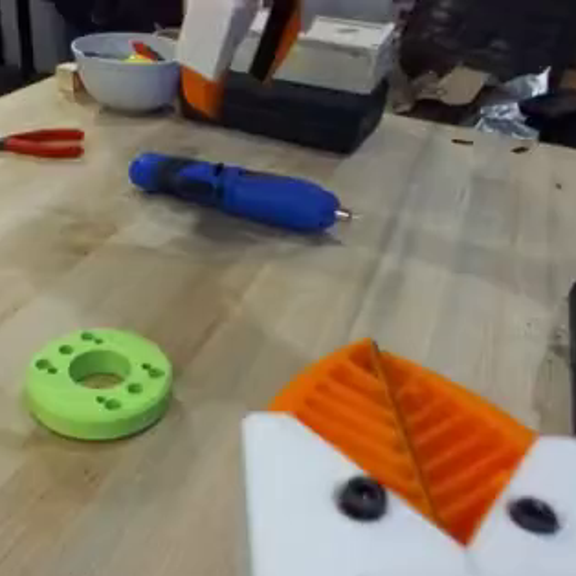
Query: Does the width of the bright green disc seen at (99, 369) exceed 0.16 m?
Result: No.
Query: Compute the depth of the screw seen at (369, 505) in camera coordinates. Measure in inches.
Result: ~4.2 in.
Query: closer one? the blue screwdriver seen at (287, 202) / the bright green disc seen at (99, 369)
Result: The bright green disc.
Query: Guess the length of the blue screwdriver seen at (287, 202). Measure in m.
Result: ~0.219 m.
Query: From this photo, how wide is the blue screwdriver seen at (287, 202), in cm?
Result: ~4.2 cm.
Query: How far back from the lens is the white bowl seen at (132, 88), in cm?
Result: ~81.6 cm.
